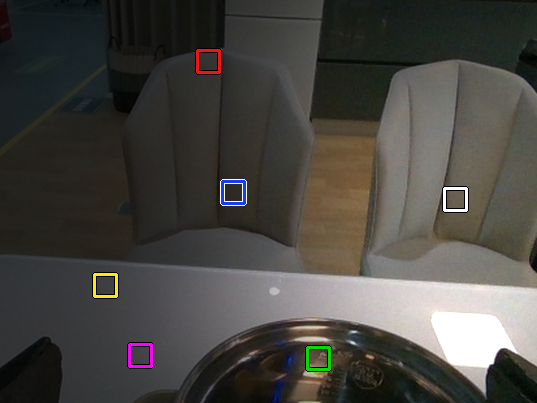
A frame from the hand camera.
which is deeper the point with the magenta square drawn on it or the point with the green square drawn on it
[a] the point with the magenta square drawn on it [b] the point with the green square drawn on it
[a] the point with the magenta square drawn on it
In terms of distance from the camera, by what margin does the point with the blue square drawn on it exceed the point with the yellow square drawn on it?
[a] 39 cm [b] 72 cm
[b] 72 cm
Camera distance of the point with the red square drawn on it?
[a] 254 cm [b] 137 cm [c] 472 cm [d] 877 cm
[b] 137 cm
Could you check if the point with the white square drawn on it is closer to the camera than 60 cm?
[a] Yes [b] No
[b] No
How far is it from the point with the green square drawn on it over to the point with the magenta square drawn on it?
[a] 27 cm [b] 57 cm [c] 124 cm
[a] 27 cm
